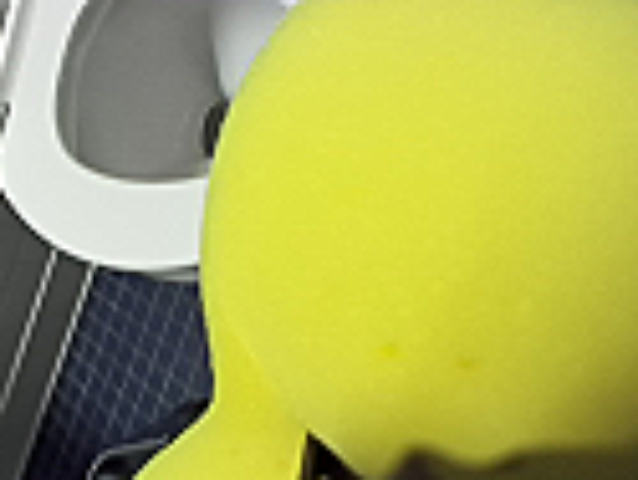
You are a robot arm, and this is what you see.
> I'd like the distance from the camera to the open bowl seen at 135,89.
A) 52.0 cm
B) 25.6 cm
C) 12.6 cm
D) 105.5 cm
A
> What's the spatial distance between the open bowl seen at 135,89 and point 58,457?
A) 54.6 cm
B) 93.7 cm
B
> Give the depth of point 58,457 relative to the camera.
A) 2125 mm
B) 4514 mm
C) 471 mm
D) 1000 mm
D
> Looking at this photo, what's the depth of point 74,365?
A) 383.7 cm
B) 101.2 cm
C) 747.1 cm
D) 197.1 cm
B
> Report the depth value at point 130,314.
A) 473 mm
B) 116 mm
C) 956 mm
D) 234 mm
C
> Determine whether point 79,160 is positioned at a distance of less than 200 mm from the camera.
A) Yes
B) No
B
